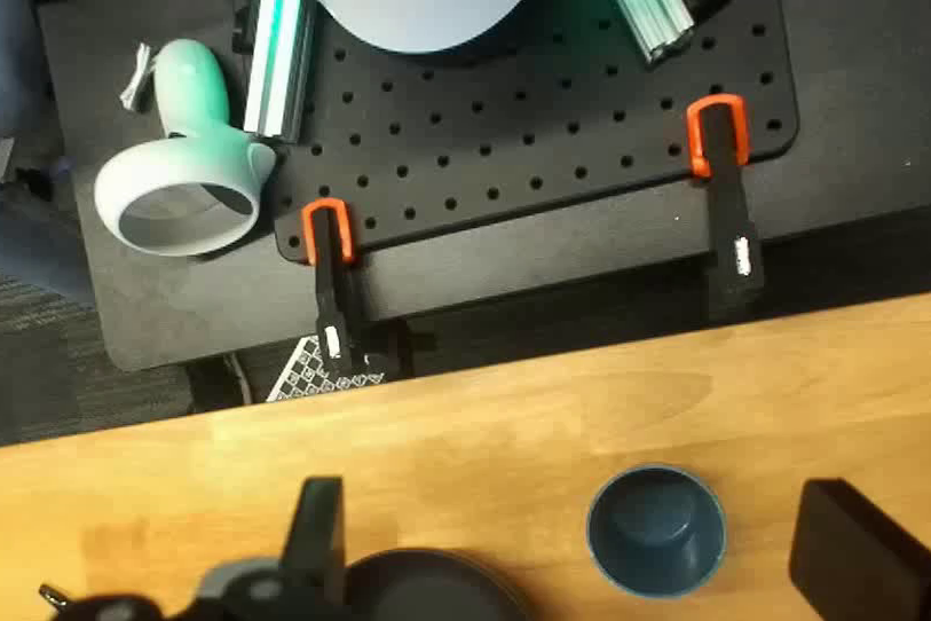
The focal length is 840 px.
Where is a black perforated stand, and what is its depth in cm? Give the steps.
Position in the image: (541, 127)
Edges: (301, 140), (787, 54)
Size in pixels = sqrt((787 - 301)^2 + (140 - 54)^2) = 494 px
Actual size ≈ 28.0 cm
Distance from the camera = focal length * actual size / size in pixels = 840 * 28.0 / 494 = 47.6 cm
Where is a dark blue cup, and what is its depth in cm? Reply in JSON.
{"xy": [659, 523], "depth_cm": 55.6}
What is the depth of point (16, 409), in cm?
157.5
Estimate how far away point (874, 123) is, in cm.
45.4
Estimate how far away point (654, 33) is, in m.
0.459
